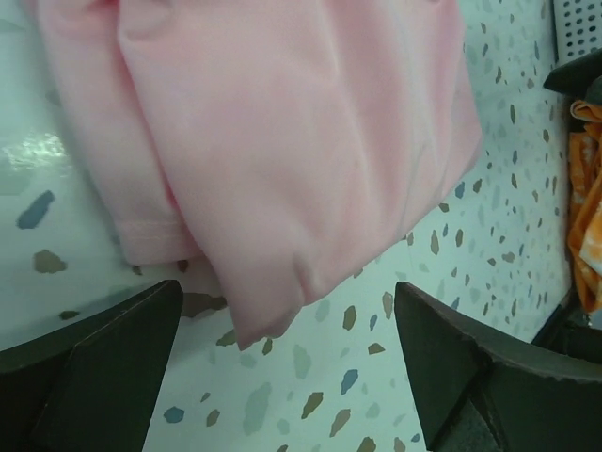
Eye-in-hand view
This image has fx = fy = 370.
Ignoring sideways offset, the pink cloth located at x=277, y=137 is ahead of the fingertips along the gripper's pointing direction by 58 mm.
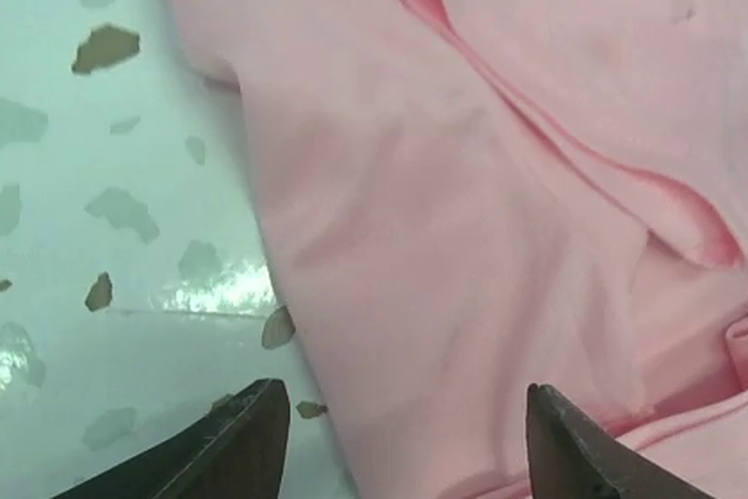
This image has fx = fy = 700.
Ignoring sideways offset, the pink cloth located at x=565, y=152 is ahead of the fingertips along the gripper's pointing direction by 99 mm.
